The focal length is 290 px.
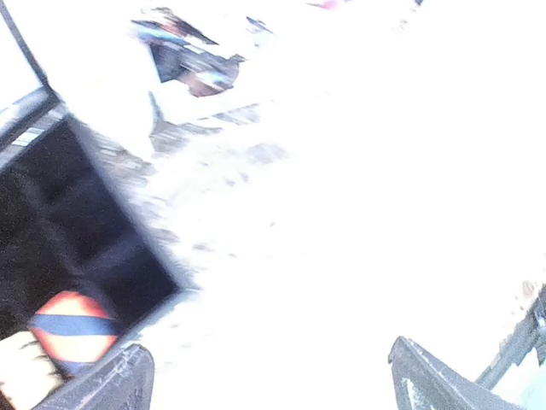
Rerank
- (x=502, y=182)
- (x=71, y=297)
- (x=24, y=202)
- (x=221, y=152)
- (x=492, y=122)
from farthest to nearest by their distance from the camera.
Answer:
(x=492, y=122) → (x=502, y=182) → (x=221, y=152) → (x=24, y=202) → (x=71, y=297)

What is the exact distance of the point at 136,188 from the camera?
0.32 metres

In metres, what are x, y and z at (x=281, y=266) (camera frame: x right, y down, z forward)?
(0.017, 0.067, 0.323)

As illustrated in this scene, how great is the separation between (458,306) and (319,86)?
384mm

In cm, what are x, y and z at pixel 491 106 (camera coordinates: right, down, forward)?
(50.6, -22.3, 49.3)

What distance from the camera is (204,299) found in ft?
0.98

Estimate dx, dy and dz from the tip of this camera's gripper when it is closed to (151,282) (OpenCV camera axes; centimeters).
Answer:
(-10.9, 1.7, 16.2)

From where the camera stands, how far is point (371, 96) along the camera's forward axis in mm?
420

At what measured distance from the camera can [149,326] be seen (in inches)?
8.41

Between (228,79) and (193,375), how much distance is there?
1.018 feet

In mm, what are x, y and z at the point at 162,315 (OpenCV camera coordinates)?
(-84, 89, 218)

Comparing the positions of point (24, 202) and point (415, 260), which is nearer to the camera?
point (24, 202)

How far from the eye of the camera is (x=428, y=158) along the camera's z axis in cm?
40.6

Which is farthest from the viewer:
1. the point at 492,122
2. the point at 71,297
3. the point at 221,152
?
the point at 492,122

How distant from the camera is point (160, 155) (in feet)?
1.10

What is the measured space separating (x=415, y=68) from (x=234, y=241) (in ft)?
1.52

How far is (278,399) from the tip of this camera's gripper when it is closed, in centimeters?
24.5

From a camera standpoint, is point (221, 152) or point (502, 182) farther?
point (502, 182)

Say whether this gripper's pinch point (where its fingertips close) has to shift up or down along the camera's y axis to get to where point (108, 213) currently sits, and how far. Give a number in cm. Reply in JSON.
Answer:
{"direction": "up", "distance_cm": 4.6}

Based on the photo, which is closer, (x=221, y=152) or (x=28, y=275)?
(x=28, y=275)

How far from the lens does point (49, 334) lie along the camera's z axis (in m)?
0.19

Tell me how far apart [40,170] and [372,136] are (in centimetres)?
42.5

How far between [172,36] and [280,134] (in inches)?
7.15

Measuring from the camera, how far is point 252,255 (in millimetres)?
320

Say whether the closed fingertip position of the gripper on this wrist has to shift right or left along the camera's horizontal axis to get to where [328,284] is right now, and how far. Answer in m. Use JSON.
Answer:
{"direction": "right", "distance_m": 0.069}

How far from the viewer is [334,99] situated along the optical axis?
1.329 feet

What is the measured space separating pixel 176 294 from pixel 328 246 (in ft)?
0.61
